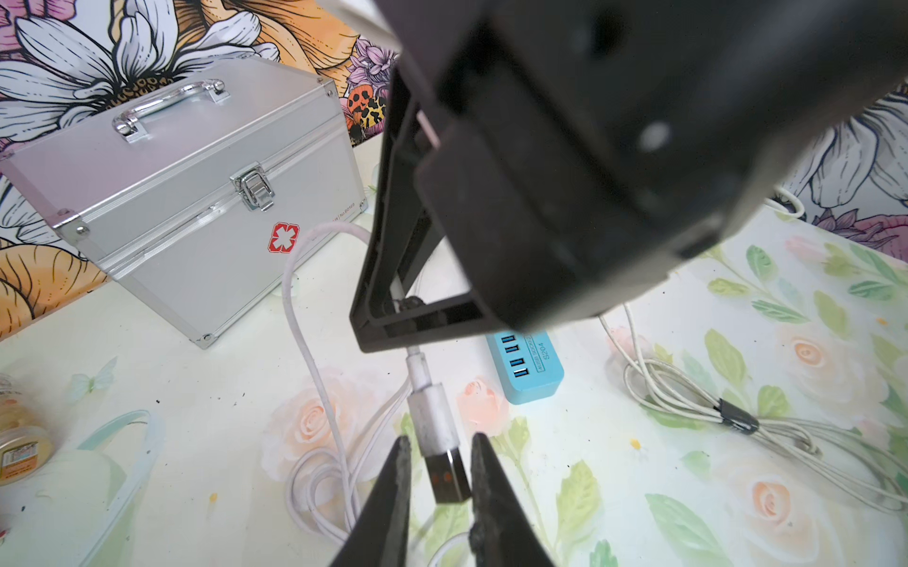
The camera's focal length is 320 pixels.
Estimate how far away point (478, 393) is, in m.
0.30
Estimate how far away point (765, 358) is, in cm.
31.2
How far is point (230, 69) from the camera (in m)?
0.36
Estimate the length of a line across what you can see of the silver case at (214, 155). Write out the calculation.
Actual span ≈ 24.6 cm
Endpoints: (94, 262), (307, 73)
Apparent span = √((307 − 94)² + (262 − 73)²) = 285 px
